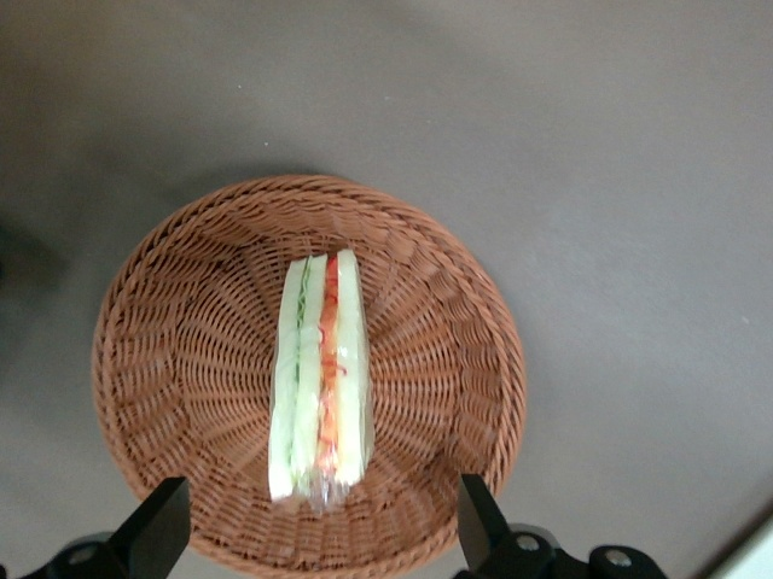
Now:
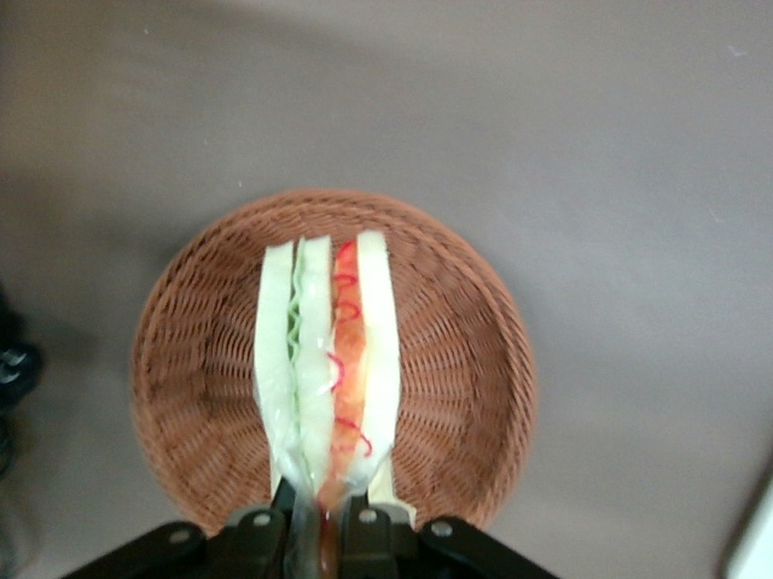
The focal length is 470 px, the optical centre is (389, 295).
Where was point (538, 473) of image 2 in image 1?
hidden
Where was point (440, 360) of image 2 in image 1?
[427, 384]
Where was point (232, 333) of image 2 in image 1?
[219, 301]
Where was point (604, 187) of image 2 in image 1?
[645, 255]
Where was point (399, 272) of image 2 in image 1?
[410, 285]
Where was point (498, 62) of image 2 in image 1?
[579, 91]
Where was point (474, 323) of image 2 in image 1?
[473, 360]
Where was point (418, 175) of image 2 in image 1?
[459, 188]
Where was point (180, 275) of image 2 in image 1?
[178, 232]
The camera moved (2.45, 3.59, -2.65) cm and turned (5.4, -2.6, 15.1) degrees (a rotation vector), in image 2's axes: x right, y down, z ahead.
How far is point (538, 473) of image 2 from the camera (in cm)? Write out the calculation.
In image 1: hidden, so can't triangulate
Depth ≈ 38.5 cm
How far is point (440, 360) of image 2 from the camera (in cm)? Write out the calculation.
In image 1: (427, 384)
Lens distortion: small
Without the rotation = (427, 384) rotated by (-5.4, 2.6, -15.1) degrees = (478, 415)
Disparity in y = 415 − 360 = 55 px
Pixels from centre = 415 − 295 = 120 px
Depth = (focal length × move down − pixels from centre × move ahead) ÷ disparity = (470 × 3.59 − 120 × (-2.65)) ÷ 55 = (1687.3 − (-318)) ÷ 55 = 2005.3 ÷ 55 = 36.5 cm
